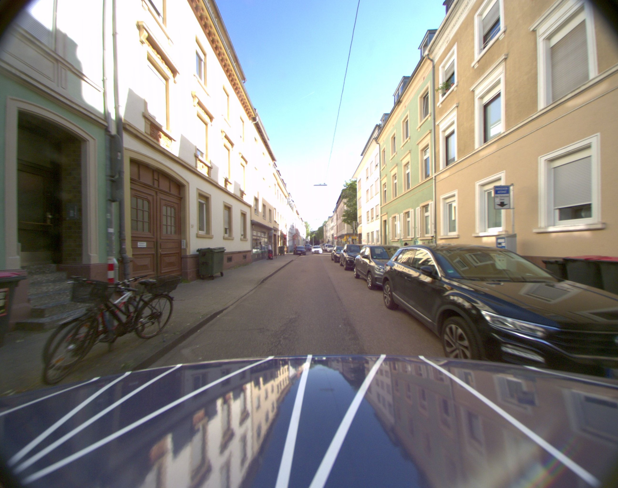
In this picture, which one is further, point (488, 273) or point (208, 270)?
point (208, 270)

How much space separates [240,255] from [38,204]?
10180mm

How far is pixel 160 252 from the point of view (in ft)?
24.4

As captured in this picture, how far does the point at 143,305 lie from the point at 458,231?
1129cm

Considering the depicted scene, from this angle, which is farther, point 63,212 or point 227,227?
point 227,227

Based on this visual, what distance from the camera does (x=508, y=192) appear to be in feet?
21.9

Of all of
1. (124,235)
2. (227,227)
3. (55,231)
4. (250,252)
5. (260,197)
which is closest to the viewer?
(55,231)

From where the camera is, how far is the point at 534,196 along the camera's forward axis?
6.36 meters

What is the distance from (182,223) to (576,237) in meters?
11.9

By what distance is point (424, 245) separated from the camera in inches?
503

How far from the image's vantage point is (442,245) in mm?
11033

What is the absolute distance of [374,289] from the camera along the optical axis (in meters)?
6.86

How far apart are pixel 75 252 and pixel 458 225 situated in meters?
12.9

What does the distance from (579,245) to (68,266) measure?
1194 centimetres

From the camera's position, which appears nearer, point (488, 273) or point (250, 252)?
point (488, 273)

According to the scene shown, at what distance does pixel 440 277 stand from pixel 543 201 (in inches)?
229

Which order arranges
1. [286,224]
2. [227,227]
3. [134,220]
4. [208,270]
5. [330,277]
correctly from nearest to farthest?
[134,220]
[208,270]
[330,277]
[227,227]
[286,224]

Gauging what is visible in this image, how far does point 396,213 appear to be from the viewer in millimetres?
17204

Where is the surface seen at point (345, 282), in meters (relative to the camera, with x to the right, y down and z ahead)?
(1.51, 1.58, 9.38)

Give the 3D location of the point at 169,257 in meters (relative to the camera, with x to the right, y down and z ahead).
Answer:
(-5.10, 0.41, 7.87)

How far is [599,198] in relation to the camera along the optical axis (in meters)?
4.91

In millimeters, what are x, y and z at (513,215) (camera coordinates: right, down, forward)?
(6260, -958, 6687)

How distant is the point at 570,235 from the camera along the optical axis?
17.7 ft
